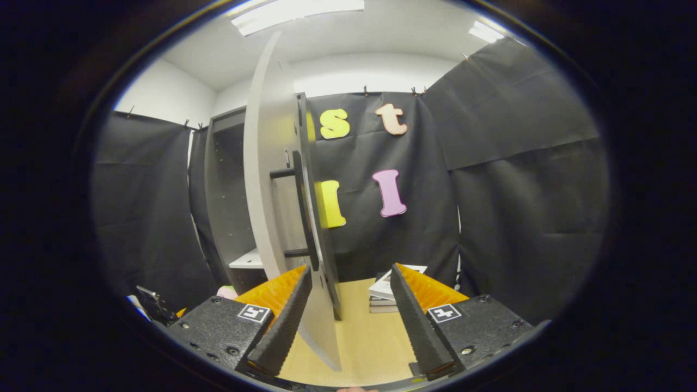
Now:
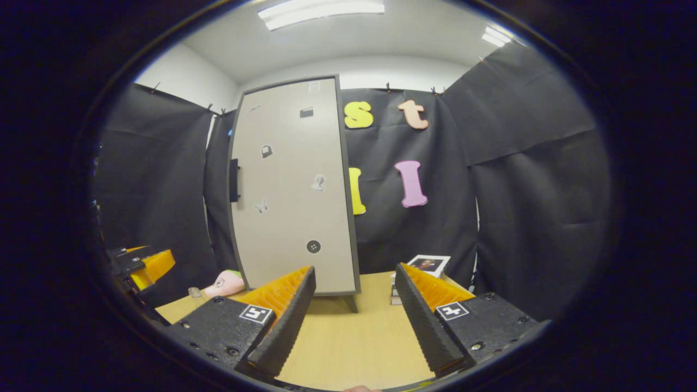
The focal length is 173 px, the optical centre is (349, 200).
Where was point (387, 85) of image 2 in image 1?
[365, 88]
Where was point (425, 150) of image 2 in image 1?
[403, 156]
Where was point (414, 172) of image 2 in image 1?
[392, 181]
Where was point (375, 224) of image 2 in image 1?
[355, 235]
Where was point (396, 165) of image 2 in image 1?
[374, 176]
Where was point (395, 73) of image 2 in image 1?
[373, 73]
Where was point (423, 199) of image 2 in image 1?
[402, 208]
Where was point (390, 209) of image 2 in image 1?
[369, 220]
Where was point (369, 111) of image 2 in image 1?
[345, 119]
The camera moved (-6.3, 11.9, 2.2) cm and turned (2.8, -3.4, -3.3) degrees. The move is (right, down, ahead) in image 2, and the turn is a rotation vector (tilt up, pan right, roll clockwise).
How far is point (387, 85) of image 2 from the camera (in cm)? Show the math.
Same point in image 1: (365, 88)
Lens distortion: too large to triangulate
Depth ≈ 102.6 cm
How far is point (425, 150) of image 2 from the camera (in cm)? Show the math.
Same point in image 1: (403, 156)
Lens distortion: too large to triangulate
Depth ≈ 91.7 cm
